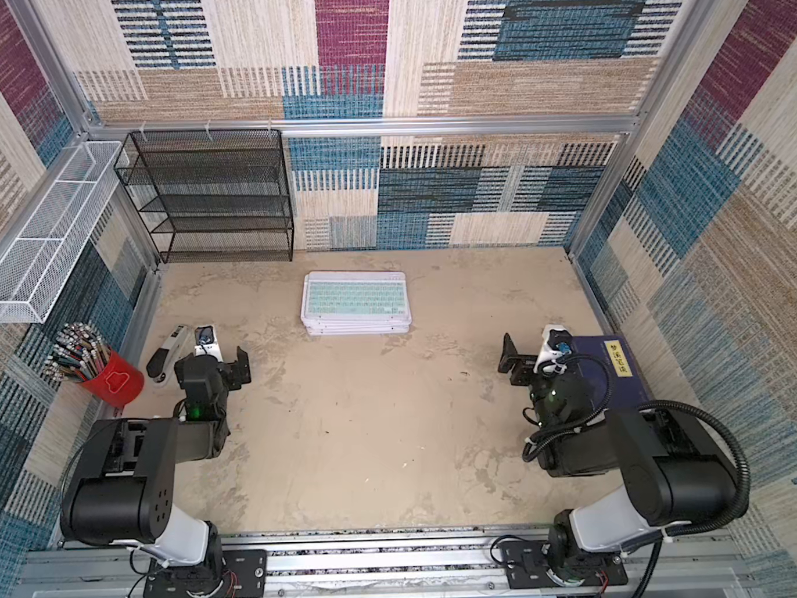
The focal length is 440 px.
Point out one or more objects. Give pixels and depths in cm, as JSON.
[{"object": "white wire mesh basket", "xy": [32, 273], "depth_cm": 73.3}, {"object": "black wire shelf rack", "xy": [200, 195], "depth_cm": 112.0}, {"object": "red pen holder cup", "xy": [119, 383], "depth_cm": 89.8}, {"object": "bundle of pens", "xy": [80, 352], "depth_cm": 83.3}]
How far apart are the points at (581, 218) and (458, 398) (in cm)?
62.6
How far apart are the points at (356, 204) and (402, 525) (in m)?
0.751
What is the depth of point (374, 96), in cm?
92.7
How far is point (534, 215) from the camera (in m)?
1.194
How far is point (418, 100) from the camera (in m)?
0.937
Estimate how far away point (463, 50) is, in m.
0.855
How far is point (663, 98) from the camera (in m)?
0.904
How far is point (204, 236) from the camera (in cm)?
121.4
